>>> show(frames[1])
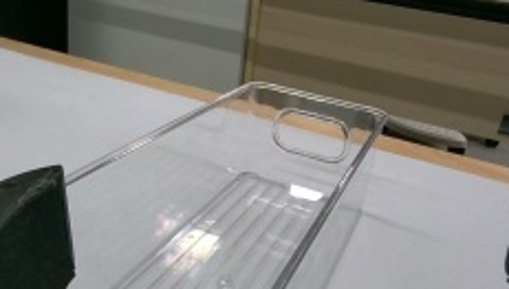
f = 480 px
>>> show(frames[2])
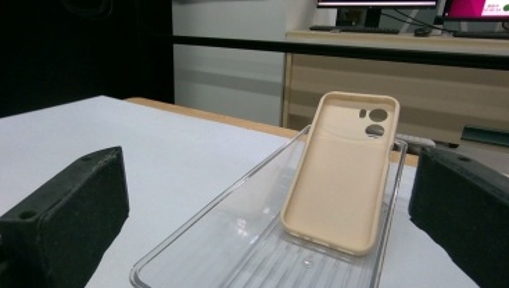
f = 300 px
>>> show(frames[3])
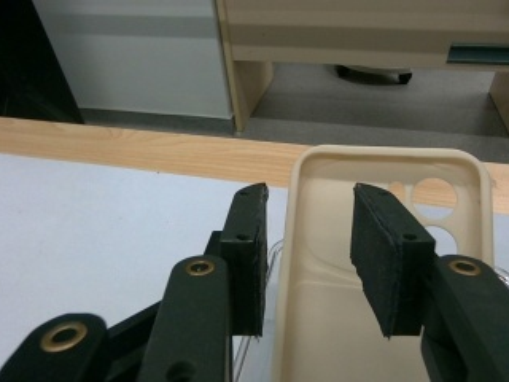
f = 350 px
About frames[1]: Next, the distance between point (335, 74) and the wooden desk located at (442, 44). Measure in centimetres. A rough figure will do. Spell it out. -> Thirty-two centimetres
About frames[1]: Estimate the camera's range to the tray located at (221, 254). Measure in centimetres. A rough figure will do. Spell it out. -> Twenty-seven centimetres
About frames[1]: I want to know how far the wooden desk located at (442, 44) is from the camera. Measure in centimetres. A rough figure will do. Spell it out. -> One hundred thirty-five centimetres
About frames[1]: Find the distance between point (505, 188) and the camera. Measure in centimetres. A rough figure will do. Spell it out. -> Forty centimetres
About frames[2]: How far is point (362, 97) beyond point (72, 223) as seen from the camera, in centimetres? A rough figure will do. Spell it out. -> Twenty-six centimetres
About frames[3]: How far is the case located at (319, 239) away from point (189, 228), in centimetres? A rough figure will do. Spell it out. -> Fourteen centimetres
